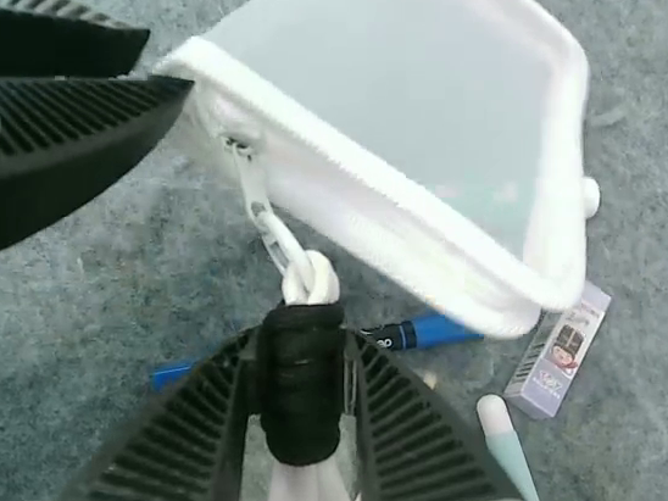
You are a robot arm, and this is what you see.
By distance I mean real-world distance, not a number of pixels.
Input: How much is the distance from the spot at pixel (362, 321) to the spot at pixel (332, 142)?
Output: 10.1 cm
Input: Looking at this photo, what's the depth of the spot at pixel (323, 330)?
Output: 12.4 cm
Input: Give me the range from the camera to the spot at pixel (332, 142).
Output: 14.5 cm
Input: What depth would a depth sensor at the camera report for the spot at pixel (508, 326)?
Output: 16.0 cm
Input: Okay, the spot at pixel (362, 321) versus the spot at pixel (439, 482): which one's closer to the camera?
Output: the spot at pixel (439, 482)
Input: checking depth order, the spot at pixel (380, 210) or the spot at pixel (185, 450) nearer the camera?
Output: the spot at pixel (185, 450)
